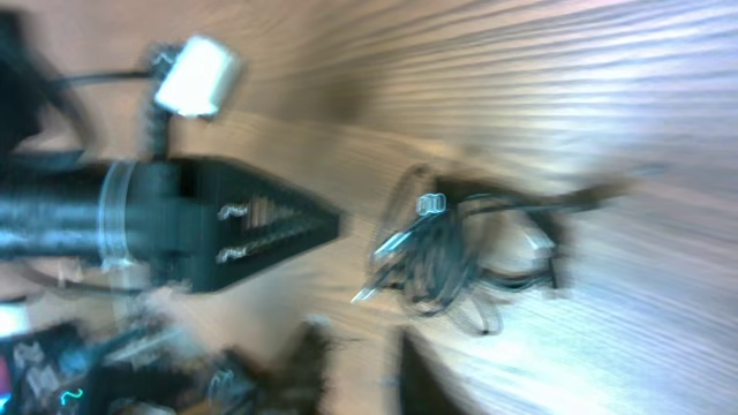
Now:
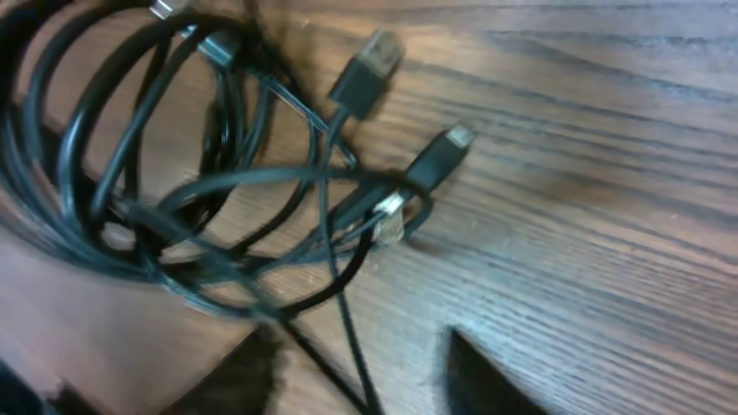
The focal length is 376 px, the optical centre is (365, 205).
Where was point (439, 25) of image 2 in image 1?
[435, 141]
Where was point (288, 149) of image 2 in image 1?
[369, 195]
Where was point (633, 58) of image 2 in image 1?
[509, 158]
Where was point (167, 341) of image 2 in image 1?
[297, 307]
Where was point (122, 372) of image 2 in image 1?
[266, 331]
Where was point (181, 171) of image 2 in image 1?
hidden
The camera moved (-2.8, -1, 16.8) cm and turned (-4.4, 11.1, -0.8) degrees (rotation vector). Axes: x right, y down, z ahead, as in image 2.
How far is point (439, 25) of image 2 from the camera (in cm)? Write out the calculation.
Match in image 1: (435, 141)
Lens distortion: small
Corrected for the turn = (435, 141) rotated by (4.4, -11.1, 0.8) degrees = (363, 113)
Parallax in y = 113 - 25 = 88 px
Pixels from centre = 113 - 205 = -92 px
Depth = (focal length * move down - pixels from centre * move ahead) / parallax = (376 * (-1) - (-92) * 16.8) / 88 = (-376 - (-1545.6)) / 88 = 1169.6 / 88 = 13.3 cm
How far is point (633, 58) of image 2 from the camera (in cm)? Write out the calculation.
Match in image 1: (509, 158)
Lens distortion: small
Corrected for the turn = (509, 158) rotated by (4.4, -11.1, 0.8) degrees = (432, 133)
Parallax in x = 432 - 633 = -201 px
Pixels from centre = 432 - 365 = 67 px
Depth = (focal length * move right - pixels from centre * move ahead) / parallax = (376 * (-2.8) - 67 * 16.8) / (-201) = (-1052.8 - 1125.6) / (-201) = -2178.4 / (-201) = 10.8 cm
